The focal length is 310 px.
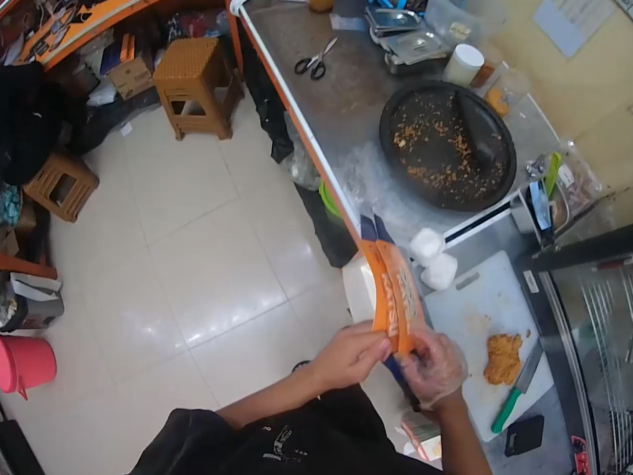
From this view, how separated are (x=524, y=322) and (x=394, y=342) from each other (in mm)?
497

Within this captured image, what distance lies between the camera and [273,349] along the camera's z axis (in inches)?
59.53

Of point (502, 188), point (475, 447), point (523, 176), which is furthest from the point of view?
point (523, 176)

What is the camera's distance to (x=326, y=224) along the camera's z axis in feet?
4.608

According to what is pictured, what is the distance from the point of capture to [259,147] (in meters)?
1.510

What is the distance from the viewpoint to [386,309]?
1.367 ft

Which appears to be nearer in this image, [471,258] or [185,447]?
[471,258]

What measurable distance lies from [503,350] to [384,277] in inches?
17.18

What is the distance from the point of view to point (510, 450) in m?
0.555

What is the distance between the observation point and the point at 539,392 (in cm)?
59.1

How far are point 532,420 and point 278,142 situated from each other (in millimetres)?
1513

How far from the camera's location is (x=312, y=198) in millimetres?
1384

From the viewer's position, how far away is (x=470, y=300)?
0.677 m

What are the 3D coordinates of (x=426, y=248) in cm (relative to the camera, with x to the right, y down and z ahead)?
(23.7, 2.5, 63.8)

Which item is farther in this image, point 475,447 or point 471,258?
point 471,258

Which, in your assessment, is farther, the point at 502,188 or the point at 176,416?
the point at 176,416

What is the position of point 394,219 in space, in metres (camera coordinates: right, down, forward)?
(0.182, -0.042, 0.710)

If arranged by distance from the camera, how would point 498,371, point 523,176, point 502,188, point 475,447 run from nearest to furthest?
point 475,447, point 498,371, point 502,188, point 523,176

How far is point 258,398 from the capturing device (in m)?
0.402

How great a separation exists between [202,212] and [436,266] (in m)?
1.315

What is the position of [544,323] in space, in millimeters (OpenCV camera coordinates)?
(570, 226, 600)

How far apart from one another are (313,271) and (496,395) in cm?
103.0

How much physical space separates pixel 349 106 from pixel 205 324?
1.226 m
